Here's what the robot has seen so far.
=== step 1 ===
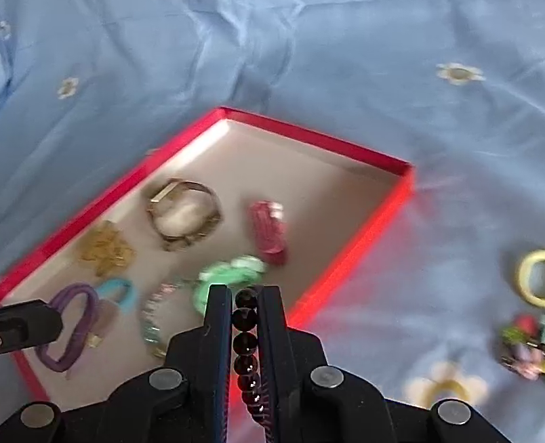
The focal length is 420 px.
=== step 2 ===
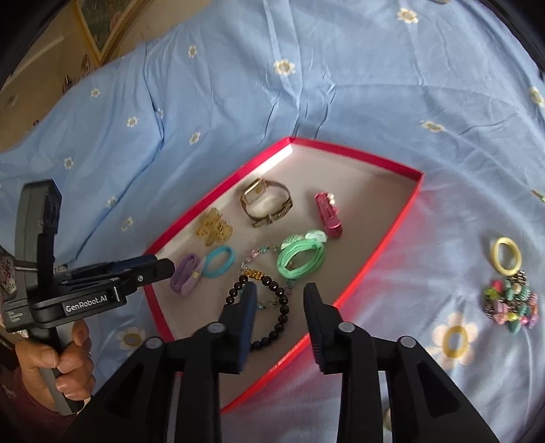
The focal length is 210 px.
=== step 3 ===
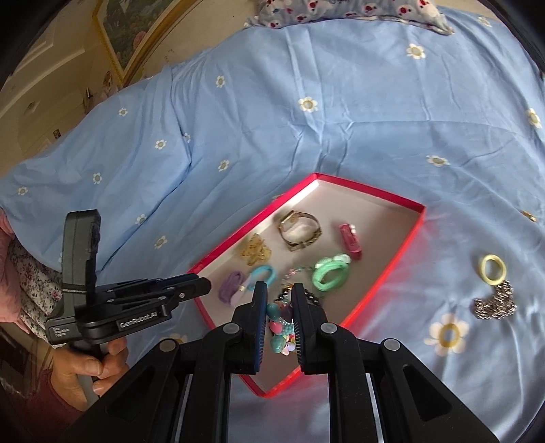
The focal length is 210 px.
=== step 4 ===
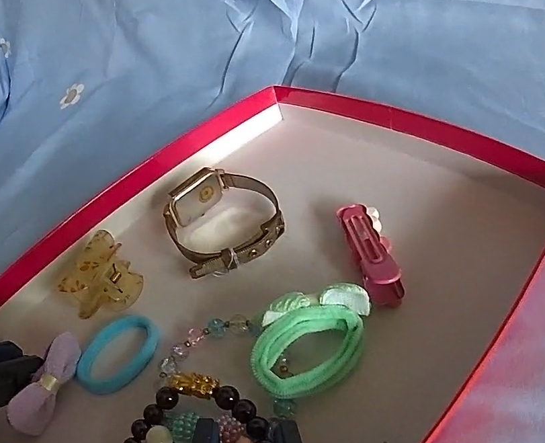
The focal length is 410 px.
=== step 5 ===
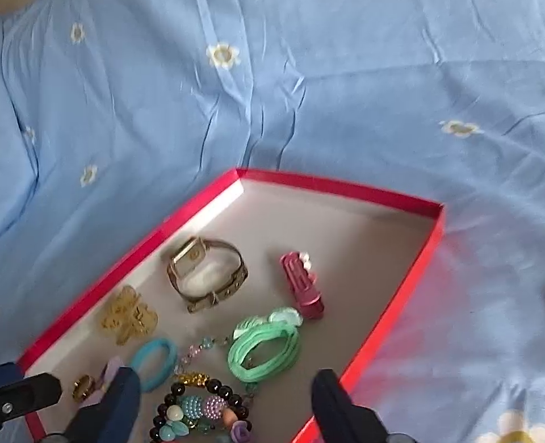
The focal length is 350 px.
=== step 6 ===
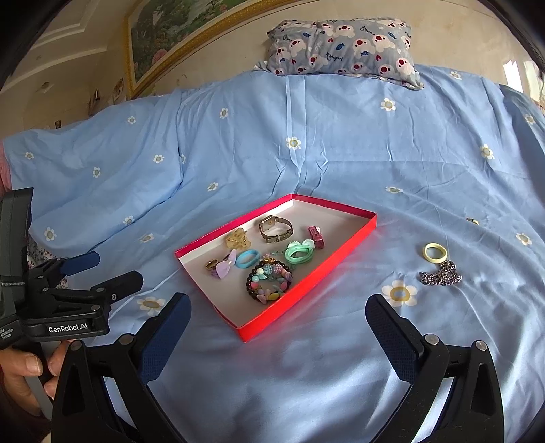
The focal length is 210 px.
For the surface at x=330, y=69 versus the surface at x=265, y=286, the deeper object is the surface at x=330, y=69.
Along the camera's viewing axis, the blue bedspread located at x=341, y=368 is 140mm out.
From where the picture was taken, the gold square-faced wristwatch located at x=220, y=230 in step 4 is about 218mm away.
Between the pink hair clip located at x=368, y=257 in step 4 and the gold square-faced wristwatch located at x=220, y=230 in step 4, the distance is 85mm.
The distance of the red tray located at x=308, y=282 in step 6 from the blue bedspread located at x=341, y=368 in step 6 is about 109mm.
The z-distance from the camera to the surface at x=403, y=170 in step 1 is 290mm.
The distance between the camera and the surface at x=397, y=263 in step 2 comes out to 154mm.
